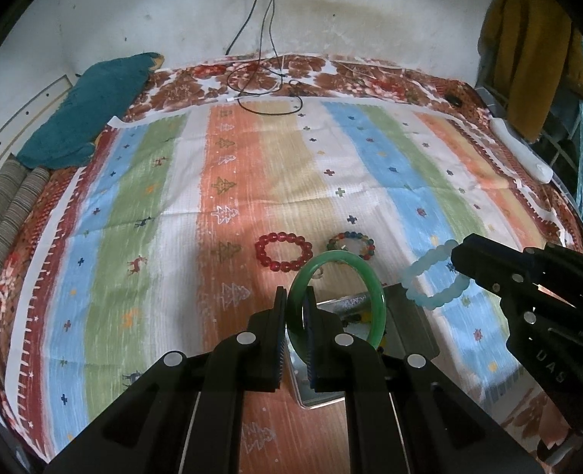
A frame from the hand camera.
I need to know which is nearer the camera, the spot at <144, 356> or the spot at <259, 193>. The spot at <144, 356>.
I need to know which is nearer the camera, the striped cotton bedspread seen at <229, 199> or the spot at <167, 300>. The spot at <167, 300>.
I need to know which is nearer the camera, the spot at <451, 78> or the spot at <204, 278>. The spot at <204, 278>.
I need to know which is nearer the camera, the spot at <480, 248> or the spot at <176, 88>. The spot at <480, 248>.
Between the striped cotton bedspread seen at <229, 199> and the spot at <167, 300>, what's the distance? A rough figure will do. ~18 cm.
